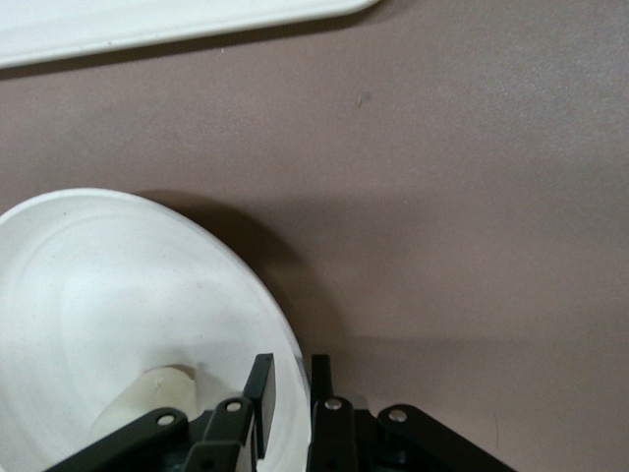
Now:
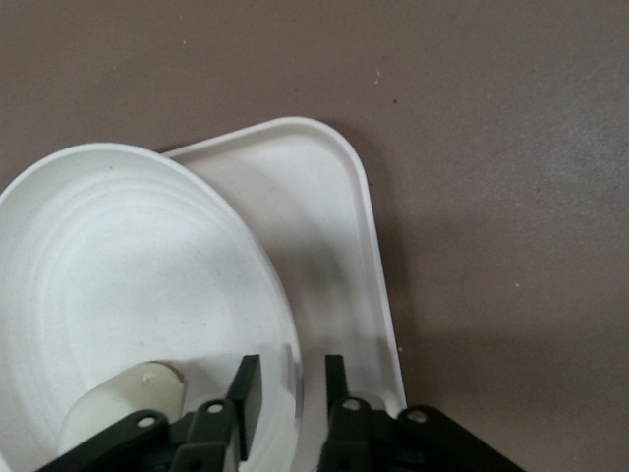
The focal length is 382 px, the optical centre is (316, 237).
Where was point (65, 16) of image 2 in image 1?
out of view
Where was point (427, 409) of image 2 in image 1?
on the gripper
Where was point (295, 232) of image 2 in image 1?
out of view
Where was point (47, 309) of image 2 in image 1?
out of view
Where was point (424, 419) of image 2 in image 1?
on the gripper
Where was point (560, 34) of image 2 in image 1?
out of view
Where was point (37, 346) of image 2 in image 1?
out of view
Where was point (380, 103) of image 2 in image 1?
out of view
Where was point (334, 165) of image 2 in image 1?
out of view
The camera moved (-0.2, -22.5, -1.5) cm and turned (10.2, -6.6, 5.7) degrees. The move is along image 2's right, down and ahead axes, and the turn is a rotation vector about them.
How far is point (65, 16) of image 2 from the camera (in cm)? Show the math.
In image 1: out of view, so can't triangulate
Depth by eye ≈ 21.5 cm
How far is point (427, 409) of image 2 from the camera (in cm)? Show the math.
In image 1: it moves with the camera, so can't triangulate
Depth by eye ≈ 11.0 cm
